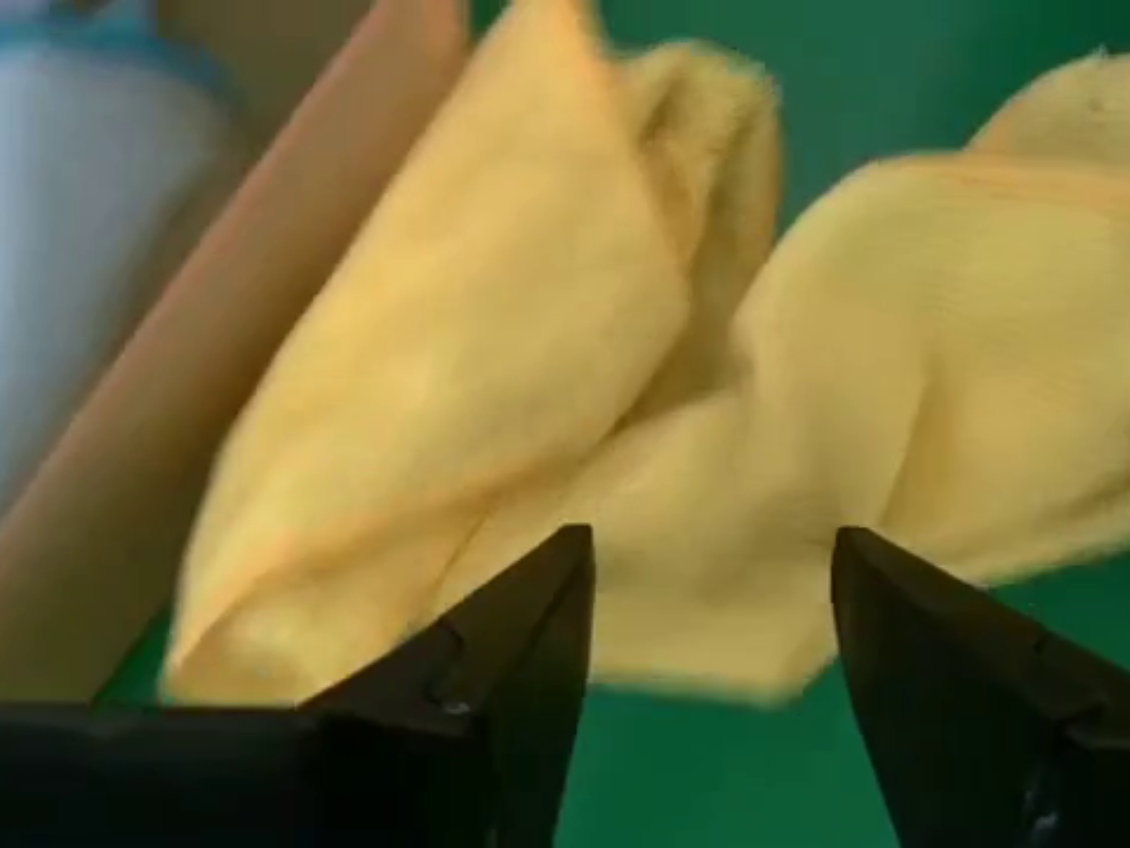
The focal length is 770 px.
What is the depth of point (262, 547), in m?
0.115
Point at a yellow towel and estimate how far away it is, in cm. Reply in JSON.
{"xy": [1041, 330], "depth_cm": 11.7}
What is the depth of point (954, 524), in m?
0.125
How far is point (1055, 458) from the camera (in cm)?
11.9
